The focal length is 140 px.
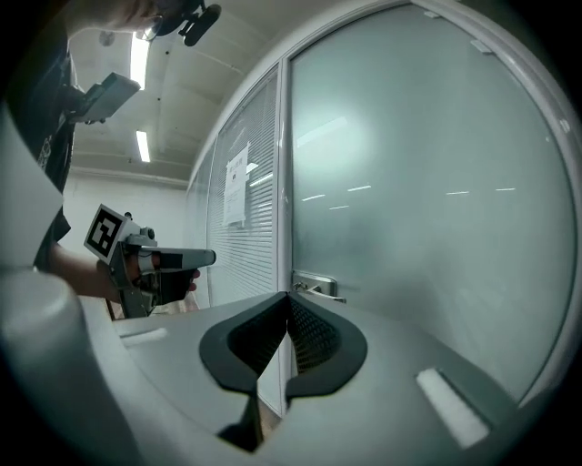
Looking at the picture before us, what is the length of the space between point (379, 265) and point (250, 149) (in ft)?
2.574

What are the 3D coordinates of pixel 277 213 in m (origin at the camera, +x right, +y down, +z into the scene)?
(-0.054, -0.049, 0.497)

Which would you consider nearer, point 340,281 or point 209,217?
point 340,281

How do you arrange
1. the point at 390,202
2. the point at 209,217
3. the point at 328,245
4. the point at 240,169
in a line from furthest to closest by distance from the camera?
the point at 209,217 → the point at 240,169 → the point at 328,245 → the point at 390,202

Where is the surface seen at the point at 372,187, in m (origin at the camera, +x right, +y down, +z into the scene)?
(0.185, -0.090, 0.285)

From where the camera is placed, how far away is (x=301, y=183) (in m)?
0.448

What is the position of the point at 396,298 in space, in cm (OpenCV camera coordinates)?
(22.4, 15.5, 23.5)

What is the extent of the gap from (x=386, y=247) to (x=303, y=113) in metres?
0.548

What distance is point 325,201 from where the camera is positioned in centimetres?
37.9

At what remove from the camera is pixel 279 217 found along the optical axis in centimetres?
49.1

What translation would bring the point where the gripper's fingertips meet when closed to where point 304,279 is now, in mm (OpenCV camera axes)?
(44, 117, 314)

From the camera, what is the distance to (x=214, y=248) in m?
1.006

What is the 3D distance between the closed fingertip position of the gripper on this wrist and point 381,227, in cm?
26.5

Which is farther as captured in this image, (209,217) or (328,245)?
(209,217)

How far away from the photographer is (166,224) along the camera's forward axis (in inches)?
122.21

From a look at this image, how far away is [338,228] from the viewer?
0.348 meters

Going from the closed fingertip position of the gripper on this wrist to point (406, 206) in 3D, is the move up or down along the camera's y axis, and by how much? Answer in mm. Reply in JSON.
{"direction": "up", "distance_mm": 95}

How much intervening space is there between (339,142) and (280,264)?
434 millimetres

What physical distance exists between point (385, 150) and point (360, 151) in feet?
0.205

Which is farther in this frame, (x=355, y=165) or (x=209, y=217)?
(x=209, y=217)

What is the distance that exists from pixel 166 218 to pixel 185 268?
179.90 inches

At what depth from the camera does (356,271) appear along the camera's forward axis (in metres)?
0.308

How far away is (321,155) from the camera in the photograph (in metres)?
0.390

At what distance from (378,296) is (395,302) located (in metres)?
0.039

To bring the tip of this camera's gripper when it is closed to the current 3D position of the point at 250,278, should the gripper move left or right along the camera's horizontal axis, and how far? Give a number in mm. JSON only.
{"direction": "left", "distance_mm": 193}

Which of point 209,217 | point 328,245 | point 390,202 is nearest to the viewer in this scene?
point 390,202

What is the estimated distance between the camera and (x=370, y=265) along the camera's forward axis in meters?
0.283
